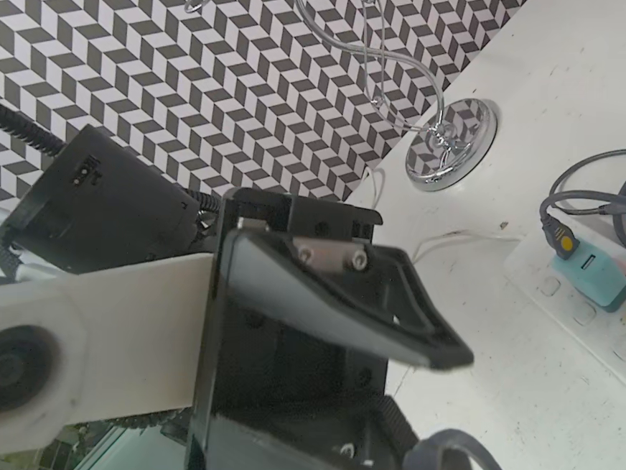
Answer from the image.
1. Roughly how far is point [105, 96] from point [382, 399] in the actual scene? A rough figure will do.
~63 centimeters
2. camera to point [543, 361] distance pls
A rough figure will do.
Estimated at 38 centimeters.
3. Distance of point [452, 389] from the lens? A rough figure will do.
Approximately 43 centimeters.
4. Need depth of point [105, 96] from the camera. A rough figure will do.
It's about 69 centimeters away.
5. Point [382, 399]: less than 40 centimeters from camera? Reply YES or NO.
YES
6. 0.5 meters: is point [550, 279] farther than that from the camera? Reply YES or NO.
NO
